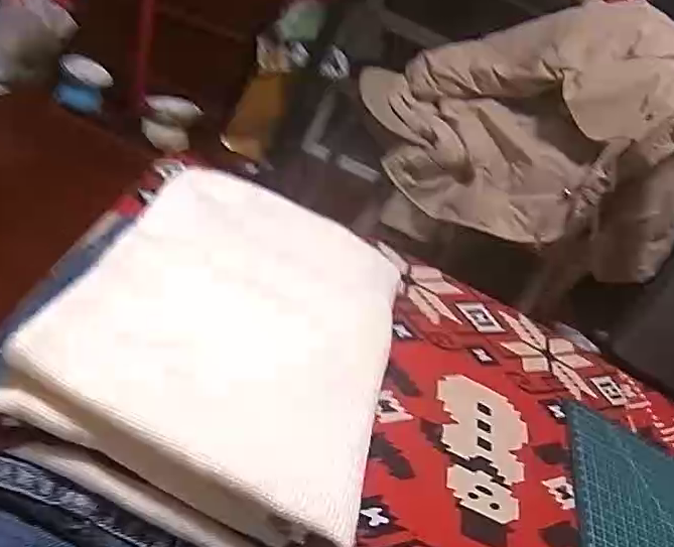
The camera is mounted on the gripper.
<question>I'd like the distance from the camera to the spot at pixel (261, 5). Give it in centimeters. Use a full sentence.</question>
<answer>The spot at pixel (261, 5) is at a depth of 171.7 cm.</answer>
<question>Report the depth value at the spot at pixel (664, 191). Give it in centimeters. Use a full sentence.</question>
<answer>The distance from the camera to the spot at pixel (664, 191) is 114.1 cm.</answer>
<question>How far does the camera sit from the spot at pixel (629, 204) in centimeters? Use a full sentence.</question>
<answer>The spot at pixel (629, 204) appears at a camera distance of 116.8 cm.</answer>
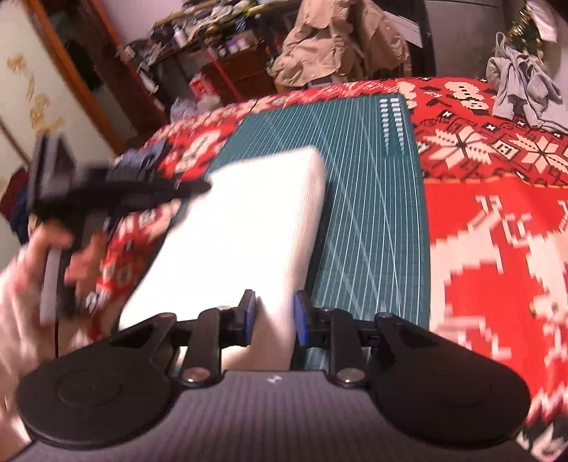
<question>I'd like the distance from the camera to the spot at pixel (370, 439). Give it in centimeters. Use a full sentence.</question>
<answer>The spot at pixel (370, 439) is at a depth of 3.5 cm.</answer>
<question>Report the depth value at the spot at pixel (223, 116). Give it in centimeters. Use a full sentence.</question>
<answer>The distance from the camera to the spot at pixel (223, 116) is 54.3 cm.</answer>
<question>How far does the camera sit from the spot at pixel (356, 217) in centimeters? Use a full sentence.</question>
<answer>The spot at pixel (356, 217) appears at a camera distance of 23.0 cm.</answer>
